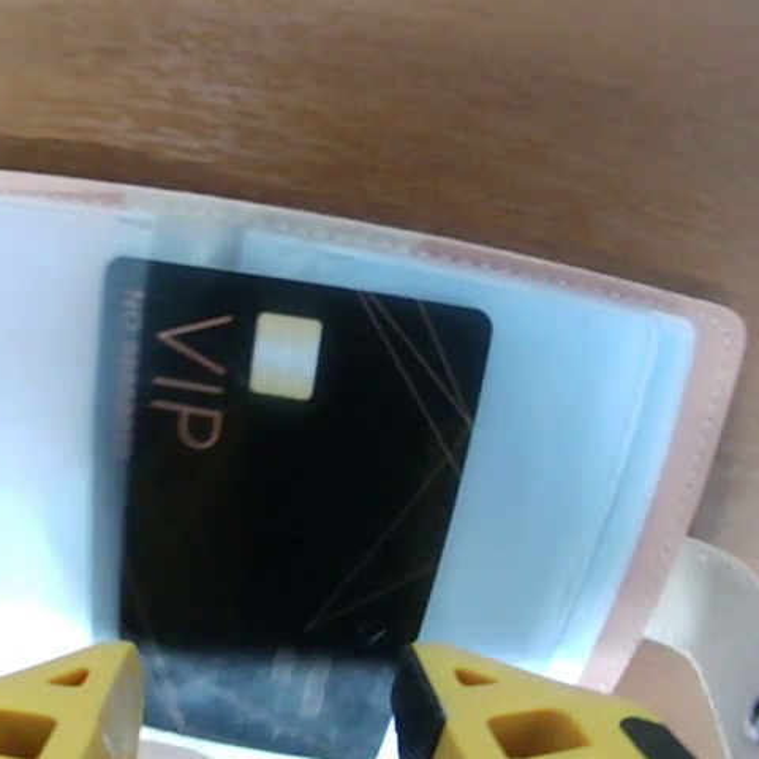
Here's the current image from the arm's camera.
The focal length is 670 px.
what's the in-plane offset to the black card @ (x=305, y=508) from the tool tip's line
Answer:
Left by 0.0 centimetres, then up by 1.5 centimetres
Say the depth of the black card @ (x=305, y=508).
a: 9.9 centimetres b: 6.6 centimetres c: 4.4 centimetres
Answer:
a: 9.9 centimetres
